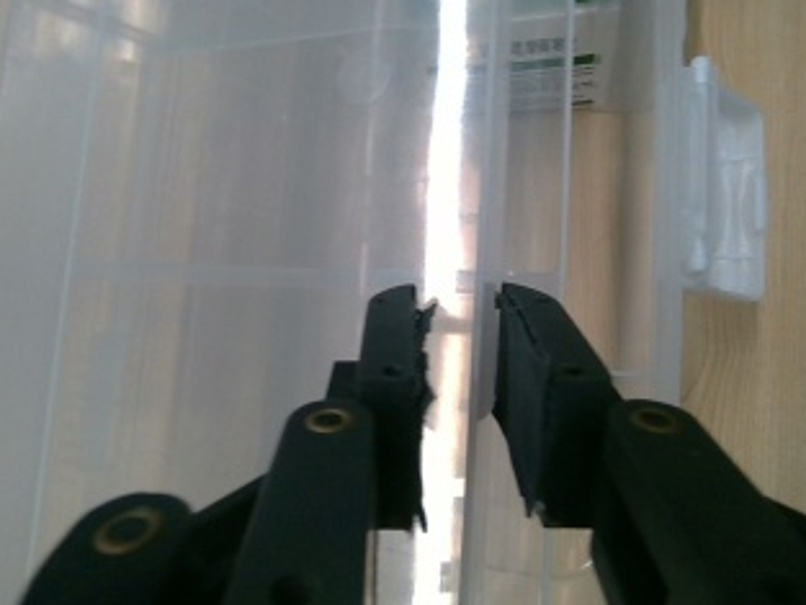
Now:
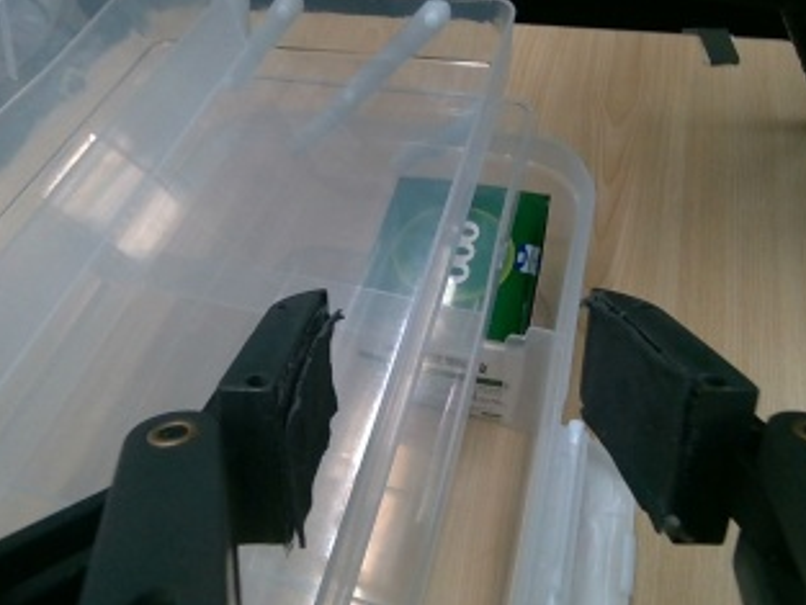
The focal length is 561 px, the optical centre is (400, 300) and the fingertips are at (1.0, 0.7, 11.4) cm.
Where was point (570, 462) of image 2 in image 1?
[700, 103]
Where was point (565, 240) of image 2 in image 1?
out of view
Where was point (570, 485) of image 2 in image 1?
[703, 127]
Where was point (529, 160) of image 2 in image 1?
out of view
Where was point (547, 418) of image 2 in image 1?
[663, 68]
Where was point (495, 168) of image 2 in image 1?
out of view
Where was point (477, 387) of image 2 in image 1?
[564, 72]
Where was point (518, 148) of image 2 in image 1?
out of view
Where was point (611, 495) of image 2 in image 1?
[737, 144]
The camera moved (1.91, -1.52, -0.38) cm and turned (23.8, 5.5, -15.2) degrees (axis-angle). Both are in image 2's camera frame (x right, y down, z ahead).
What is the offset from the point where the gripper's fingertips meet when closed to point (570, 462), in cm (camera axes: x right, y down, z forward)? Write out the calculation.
Same point in image 1: (700, 103)
Lens distortion: small
Corrected for the turn = (700, 103) rotated by (-23.8, -5.5, 15.2) degrees = (635, 416)
Disparity in x = 635 − 570 = 65 px
Pixels from centre = 635 − 400 = 235 px
Depth = (focal length × move right − pixels from centre × move ahead) ÷ disparity = (561 × 1.91 − 235 × (-0.38)) ÷ 65 = (1071.51 − (-89.3)) ÷ 65 = 1160.81 ÷ 65 = 17.9 cm
Right of the camera = (x − centre x) × depth ÷ focal length = (570 − 400) × 17.9 ÷ 561 = 5.4 cm
Down from the camera = (y − centre y) × depth ÷ focal length = (462 − 300) × 17.9 ÷ 561 = 5.2 cm
Offset = (right, down, depth) − fingertips = (5.4, 5.2, 17.9) − (1.0, 0.7, 11.4) = (4.4, 4.5, 6.5) cm
Would the fingertips close on that exact spot? no
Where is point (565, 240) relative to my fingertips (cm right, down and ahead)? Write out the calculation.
Same point in image 1: out of view, so can't triangulate
Depth ≈ 26.2 cm
Right of the camera = (x − centre x) × depth ÷ focal length = (565 − 400) × 26.2 ÷ 561 = 7.7 cm
Down from the camera = (y − centre y) × depth ÷ focal length = (240 − 300) × 26.2 ÷ 561 = -2.8 cm
Offset = (right, down, depth) − fingertips = (7.7, -2.8, 26.2) − (1.0, 0.7, 11.4) = (6.7, -3.5, 14.8) cm
Would the fingertips close on that exact spot? no
